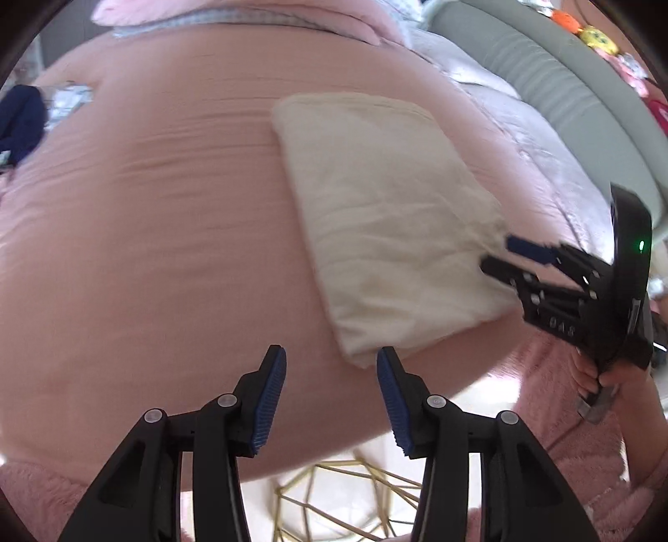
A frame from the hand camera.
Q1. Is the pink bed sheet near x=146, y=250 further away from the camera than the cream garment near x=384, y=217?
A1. No

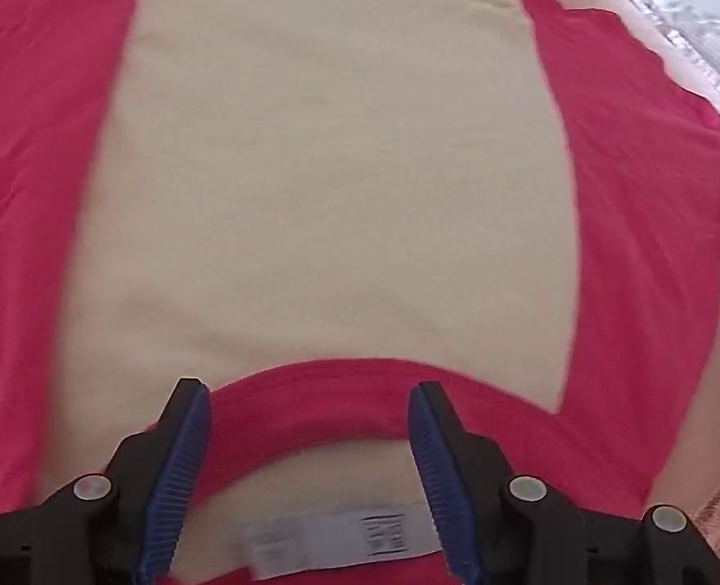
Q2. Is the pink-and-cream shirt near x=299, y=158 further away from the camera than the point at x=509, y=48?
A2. No

